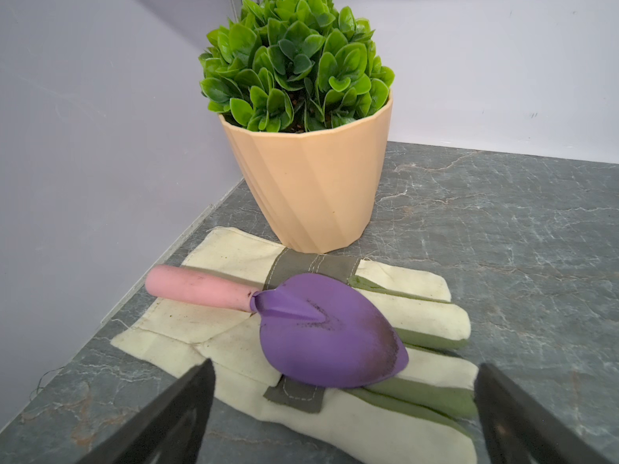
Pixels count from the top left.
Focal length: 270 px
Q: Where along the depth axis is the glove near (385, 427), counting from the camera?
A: 5.9 inches.
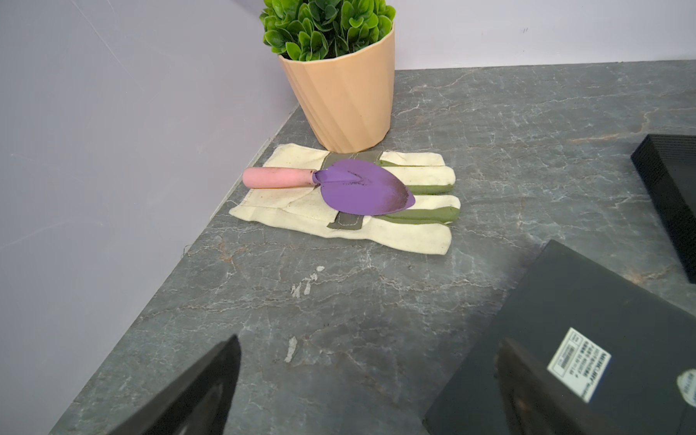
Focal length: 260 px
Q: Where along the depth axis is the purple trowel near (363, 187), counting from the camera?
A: 10.8 inches.
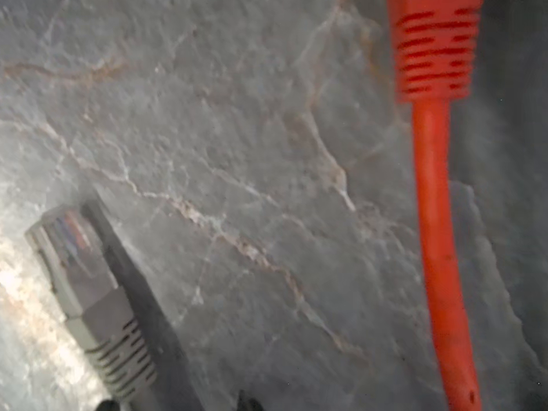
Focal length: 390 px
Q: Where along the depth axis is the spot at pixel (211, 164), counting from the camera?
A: 3.6 inches.
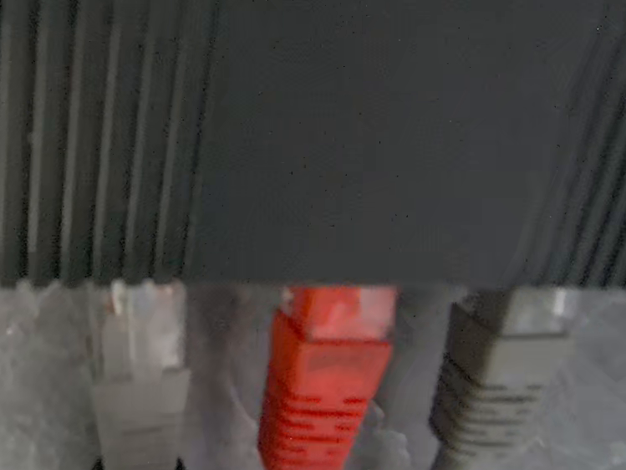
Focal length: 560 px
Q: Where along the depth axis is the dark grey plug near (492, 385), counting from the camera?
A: 3.8 inches.
